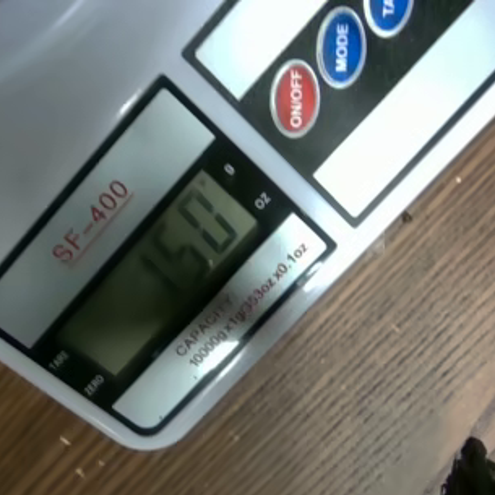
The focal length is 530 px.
1. Assuming x increases rightward, does the scale located at column 117, row 171 have a larger x-coordinate than the image's centre pixel?
no
2. Would pulling the display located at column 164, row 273 to the right bring it closer to the centre of the photo?
yes
3. If the image were cropped to keep only x >= width / 2, would the display be cut out?
yes
